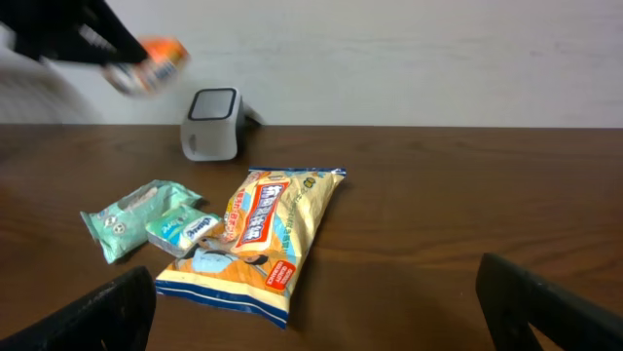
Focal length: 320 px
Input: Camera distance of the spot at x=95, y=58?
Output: 28.4cm.
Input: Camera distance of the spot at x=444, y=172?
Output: 44.1cm.
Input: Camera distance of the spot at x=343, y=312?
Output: 26.7cm.
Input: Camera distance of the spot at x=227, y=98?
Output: 51.2cm.
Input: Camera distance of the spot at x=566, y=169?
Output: 43.2cm.
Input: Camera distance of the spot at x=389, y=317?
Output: 26.0cm.
